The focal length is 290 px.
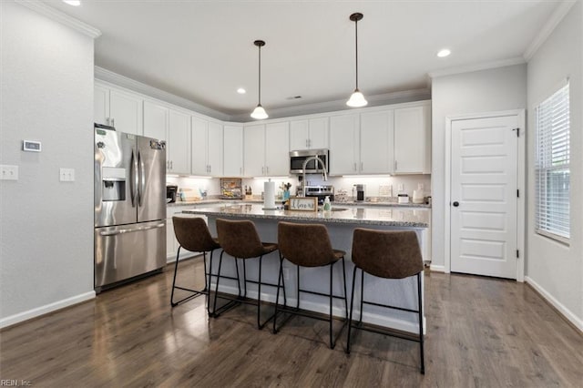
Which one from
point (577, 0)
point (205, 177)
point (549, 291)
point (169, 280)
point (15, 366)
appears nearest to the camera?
point (15, 366)

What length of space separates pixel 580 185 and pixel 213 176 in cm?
501

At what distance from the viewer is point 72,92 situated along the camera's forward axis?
2852mm

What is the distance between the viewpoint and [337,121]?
16.8 feet

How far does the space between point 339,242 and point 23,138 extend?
289cm

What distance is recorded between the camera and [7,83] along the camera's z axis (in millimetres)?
2402

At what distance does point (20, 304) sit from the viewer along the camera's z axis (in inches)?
98.0

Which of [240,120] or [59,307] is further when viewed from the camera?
[240,120]

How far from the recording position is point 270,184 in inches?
118

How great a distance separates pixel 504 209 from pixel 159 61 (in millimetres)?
4767

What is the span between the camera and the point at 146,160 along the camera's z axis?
3.68m

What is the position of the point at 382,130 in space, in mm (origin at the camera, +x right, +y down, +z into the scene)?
(1499, -1047, 4777)

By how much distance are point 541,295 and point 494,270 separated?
67 centimetres

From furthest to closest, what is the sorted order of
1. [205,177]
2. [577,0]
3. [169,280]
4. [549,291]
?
[205,177]
[169,280]
[549,291]
[577,0]

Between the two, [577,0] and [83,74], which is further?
[83,74]

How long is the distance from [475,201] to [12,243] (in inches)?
196

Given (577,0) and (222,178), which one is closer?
(577,0)

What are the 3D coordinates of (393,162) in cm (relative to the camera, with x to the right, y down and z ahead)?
(166, -51, 471)

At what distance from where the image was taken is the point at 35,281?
8.48ft

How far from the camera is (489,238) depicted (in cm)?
376

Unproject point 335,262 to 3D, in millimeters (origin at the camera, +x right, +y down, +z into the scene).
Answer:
(362, 564, 2367)

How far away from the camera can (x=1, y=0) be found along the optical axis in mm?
2361

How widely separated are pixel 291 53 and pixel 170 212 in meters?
2.83
